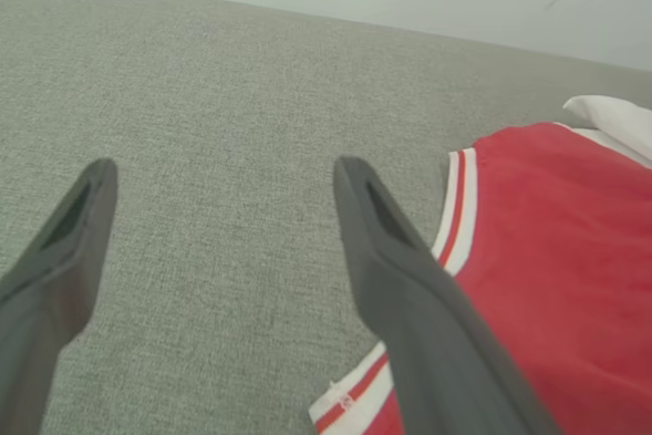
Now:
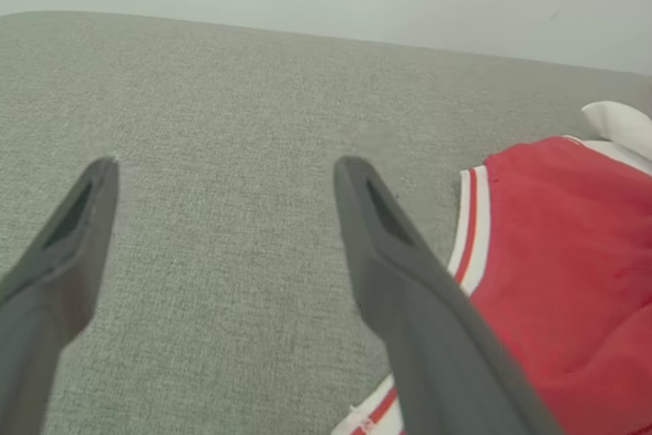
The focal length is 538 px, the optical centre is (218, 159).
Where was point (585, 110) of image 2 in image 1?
[575, 98]
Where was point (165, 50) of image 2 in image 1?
[154, 20]
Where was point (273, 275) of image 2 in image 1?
[256, 249]
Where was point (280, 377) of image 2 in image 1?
[258, 352]
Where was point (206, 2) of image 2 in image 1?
out of view
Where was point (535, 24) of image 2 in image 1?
[528, 14]
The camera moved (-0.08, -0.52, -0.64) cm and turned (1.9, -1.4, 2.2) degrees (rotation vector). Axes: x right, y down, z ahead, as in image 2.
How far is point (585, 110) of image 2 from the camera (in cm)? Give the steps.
Same point in image 1: (575, 98)
Lens distortion: small
With the camera's turn undone = (575, 98) rotated by (-1.9, 1.4, -2.2) degrees = (591, 101)
Shift in y = 101 - 110 = -9 px, too small to triangulate
Estimated depth ~ 36.4 cm
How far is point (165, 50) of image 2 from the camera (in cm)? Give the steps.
Same point in image 1: (154, 20)
Lens distortion: small
With the camera's turn undone = (154, 20) rotated by (-1.9, 1.4, -2.2) degrees = (163, 41)
Shift in y = 41 - 50 = -9 px, too small to triangulate
Estimated depth ~ 43.1 cm
